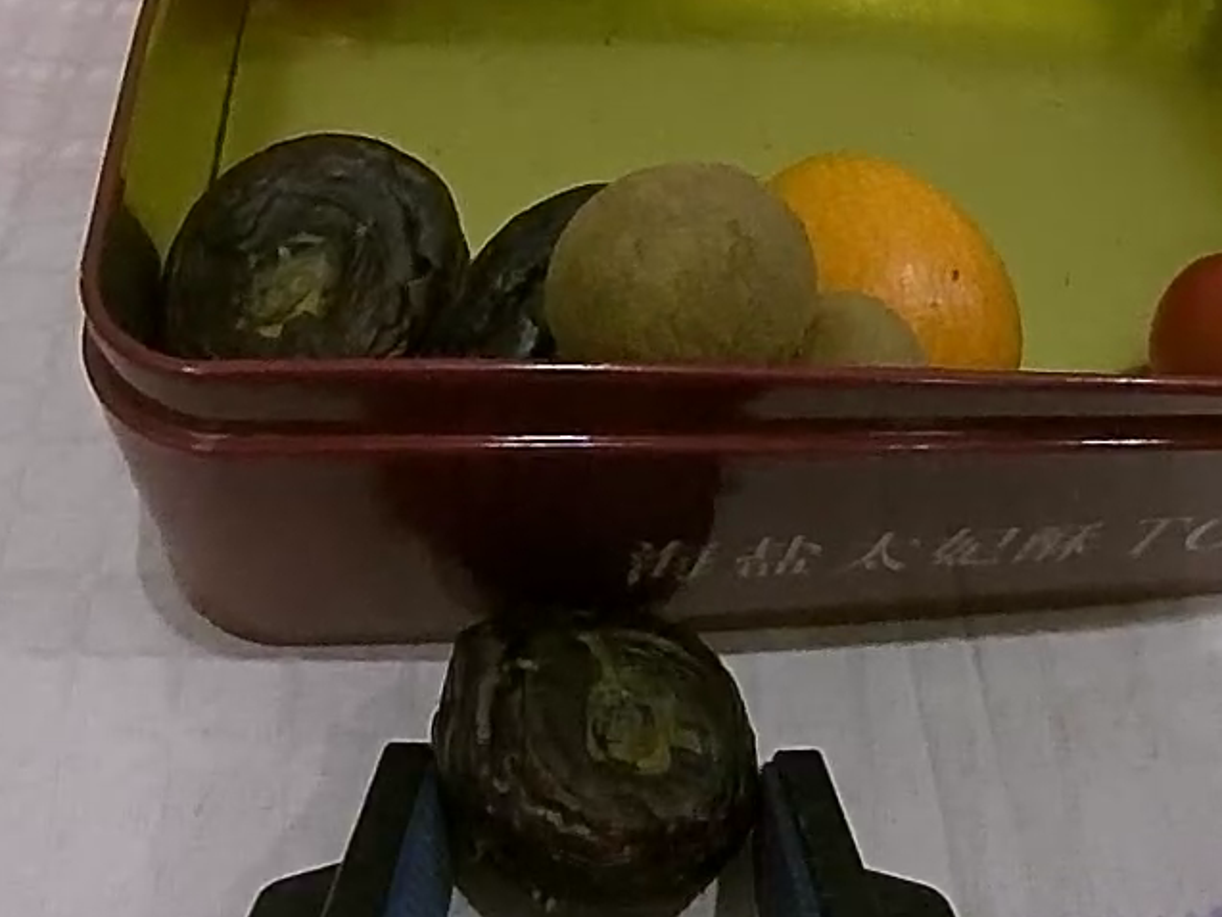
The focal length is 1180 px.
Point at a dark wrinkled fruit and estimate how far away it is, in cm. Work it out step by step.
Position in the image: (595, 754)
Edge pixels: (440, 776), (756, 776)
Span in pixels = 756 - 440 = 316 px
Real span ≈ 3.1 cm
Depth = focal length × real span / span in pixels = 1180 × 3.1 / 316 = 11.6 cm
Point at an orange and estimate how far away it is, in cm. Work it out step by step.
Position in the image: (883, 235)
Edge pixels: (780, 173), (1021, 334)
Span in pixels = √((1021 - 780)² + (334 - 173)²) = 290 px
Real span ≈ 3.6 cm
Depth = focal length × real span / span in pixels = 1180 × 3.6 / 290 = 14.6 cm
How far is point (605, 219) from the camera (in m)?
0.103
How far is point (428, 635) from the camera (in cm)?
13.4
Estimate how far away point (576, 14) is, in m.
0.201
